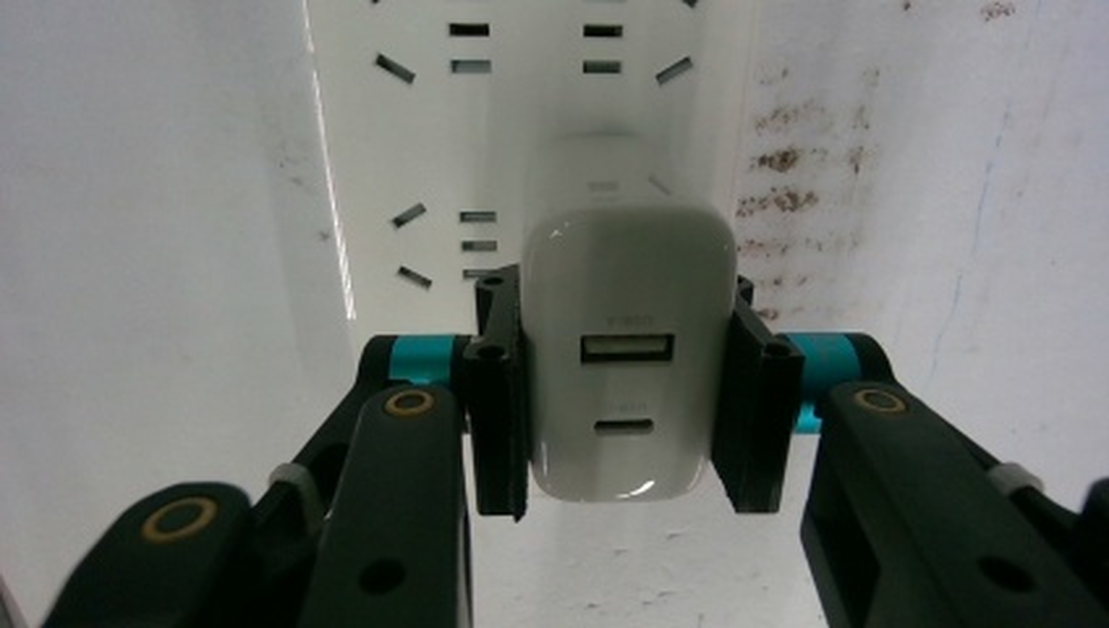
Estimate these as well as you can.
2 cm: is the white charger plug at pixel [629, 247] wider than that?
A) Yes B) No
A) Yes

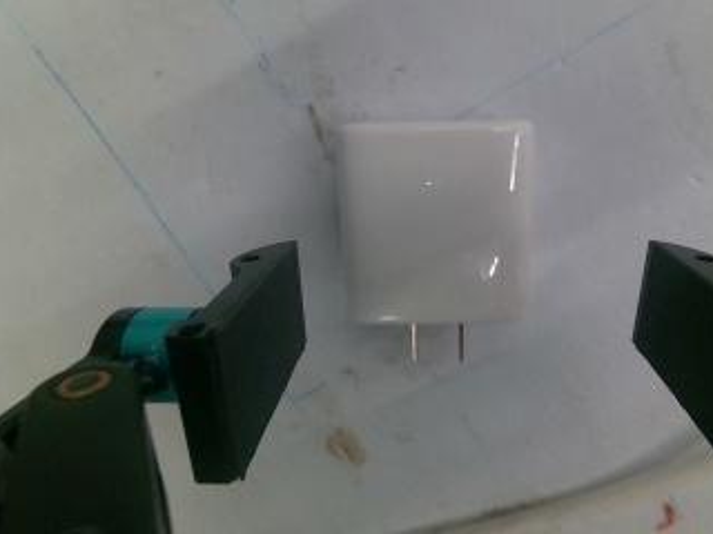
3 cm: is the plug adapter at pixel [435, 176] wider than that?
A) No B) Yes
B) Yes

